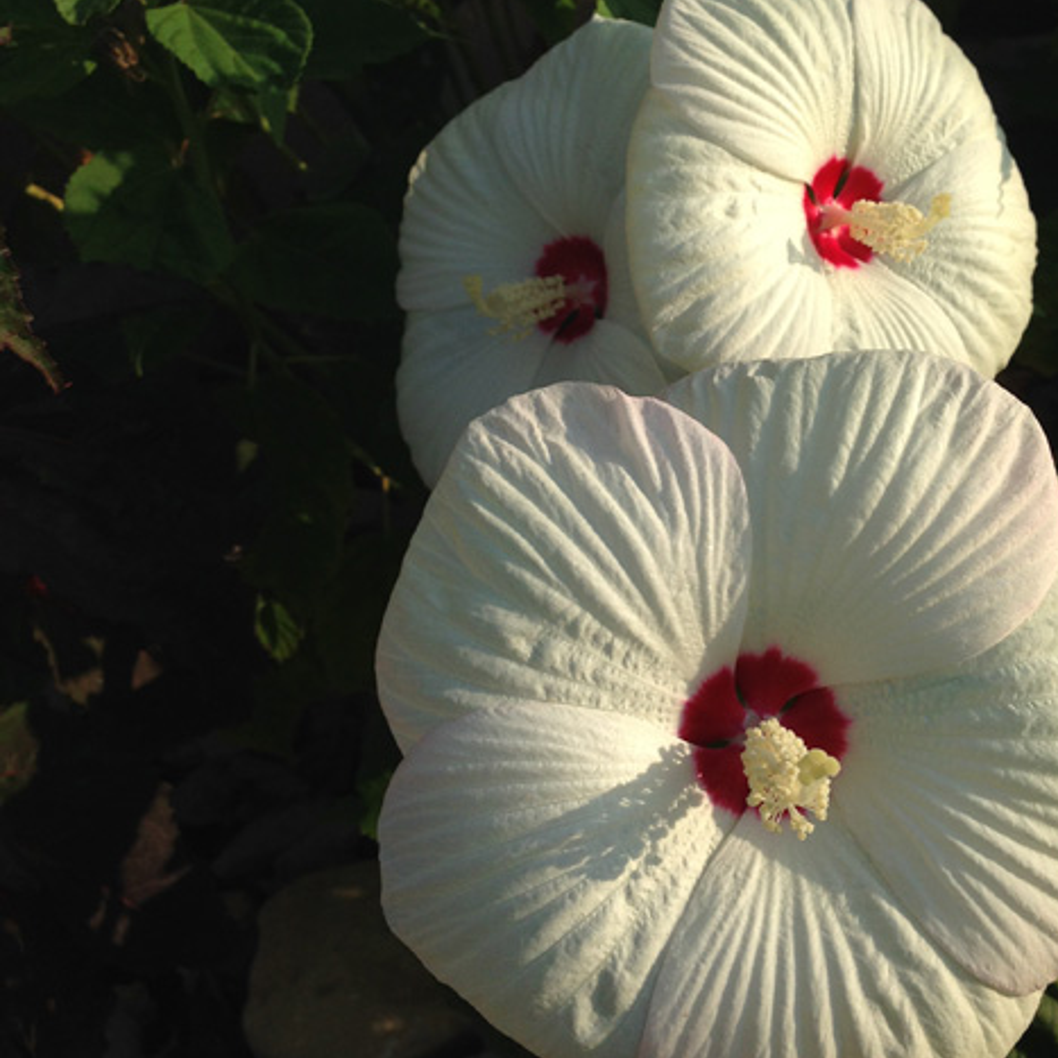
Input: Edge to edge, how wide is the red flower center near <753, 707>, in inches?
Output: 1.6 in
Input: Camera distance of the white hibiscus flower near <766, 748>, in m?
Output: 0.681 m
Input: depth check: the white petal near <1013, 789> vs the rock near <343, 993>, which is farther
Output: The rock
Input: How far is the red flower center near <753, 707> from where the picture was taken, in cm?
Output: 72.8 cm
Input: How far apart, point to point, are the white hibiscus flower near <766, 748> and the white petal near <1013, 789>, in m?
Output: 0.066 m
